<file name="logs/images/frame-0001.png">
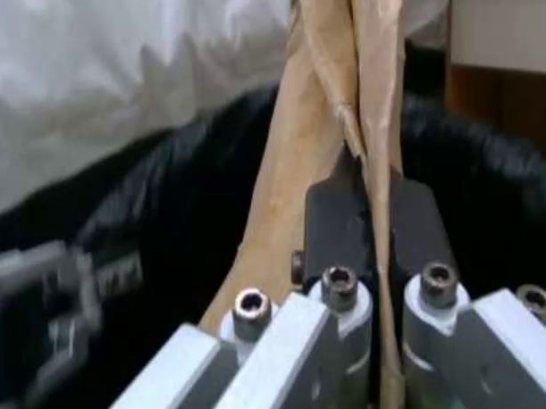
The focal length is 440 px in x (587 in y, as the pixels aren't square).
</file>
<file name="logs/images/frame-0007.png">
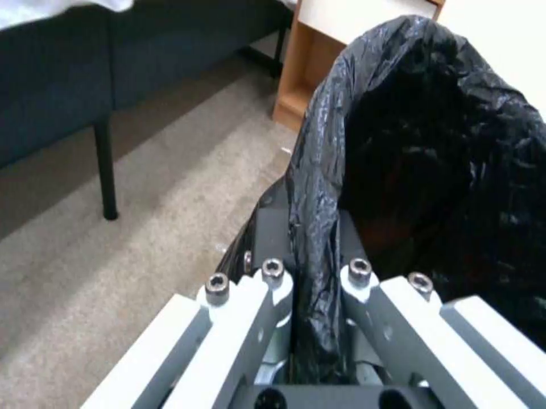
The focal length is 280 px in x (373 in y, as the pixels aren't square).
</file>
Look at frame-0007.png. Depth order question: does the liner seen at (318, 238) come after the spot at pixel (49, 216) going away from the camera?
Nope.
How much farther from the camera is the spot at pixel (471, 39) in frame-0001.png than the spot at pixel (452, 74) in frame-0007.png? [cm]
73.1
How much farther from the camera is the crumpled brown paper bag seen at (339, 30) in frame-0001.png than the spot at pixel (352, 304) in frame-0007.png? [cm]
5.7
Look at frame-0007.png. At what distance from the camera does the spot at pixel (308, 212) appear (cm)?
10.2
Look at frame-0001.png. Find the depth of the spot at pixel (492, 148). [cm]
19.9
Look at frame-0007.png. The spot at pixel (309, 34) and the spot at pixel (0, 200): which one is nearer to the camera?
spot at pixel (0, 200)
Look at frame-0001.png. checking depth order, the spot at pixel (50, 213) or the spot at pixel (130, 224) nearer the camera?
spot at pixel (130, 224)
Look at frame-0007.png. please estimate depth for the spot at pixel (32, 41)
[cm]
31.3
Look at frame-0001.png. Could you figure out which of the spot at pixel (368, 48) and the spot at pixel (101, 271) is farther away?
spot at pixel (101, 271)
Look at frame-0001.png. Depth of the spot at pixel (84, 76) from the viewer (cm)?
51.3
